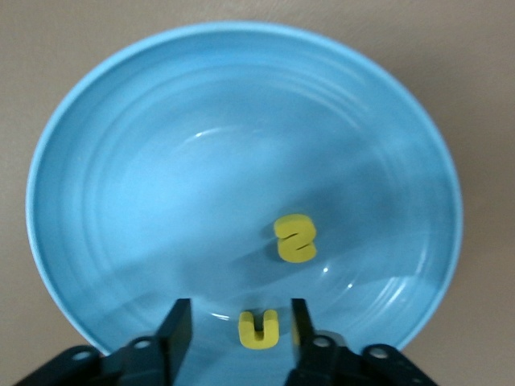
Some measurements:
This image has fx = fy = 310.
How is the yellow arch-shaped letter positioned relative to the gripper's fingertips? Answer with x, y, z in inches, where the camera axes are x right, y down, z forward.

(0.4, 0.6, 0.7)

